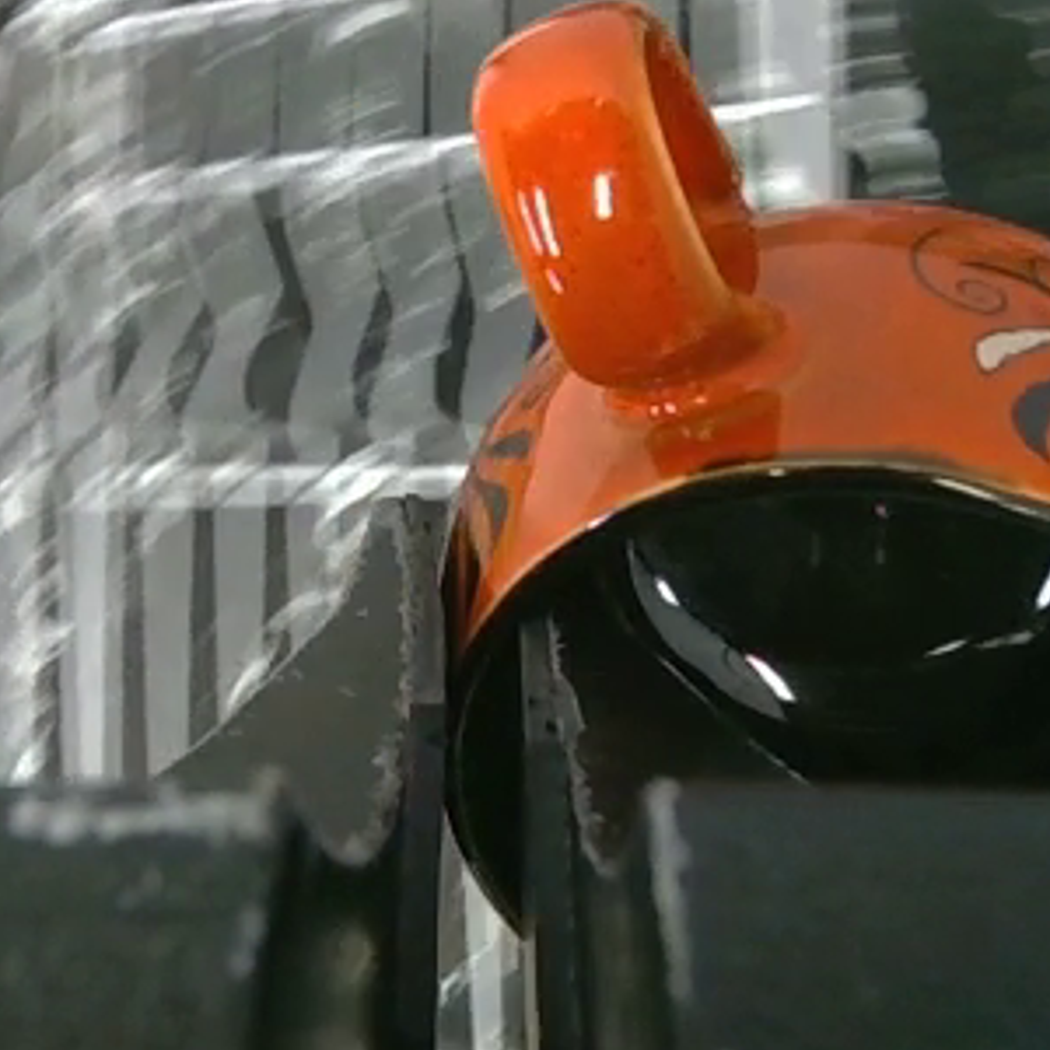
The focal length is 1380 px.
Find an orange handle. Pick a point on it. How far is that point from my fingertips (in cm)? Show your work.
Where the fingertips would meet: pixel (490, 547), depth: about 14.9 cm
Orange handle: pixel (614, 176), depth: about 9.3 cm
Ahead = object depth - fingertip depth = 9.3 - 14.9 = -5.6 cm
Right of the fingertips: about 0.9 cm
Down from the fingertips: about -3.2 cm
Distance = sqrt(ahead^2 + right^2 + down^2) = sqrt((-5.6)^2 + 0.9^2 + (-3.2)^2) = 6.5 cm
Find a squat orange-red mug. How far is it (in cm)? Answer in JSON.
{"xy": [908, 491], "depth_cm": 9.7}
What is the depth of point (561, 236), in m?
0.10
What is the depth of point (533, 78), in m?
0.10
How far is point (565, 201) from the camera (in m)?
0.09
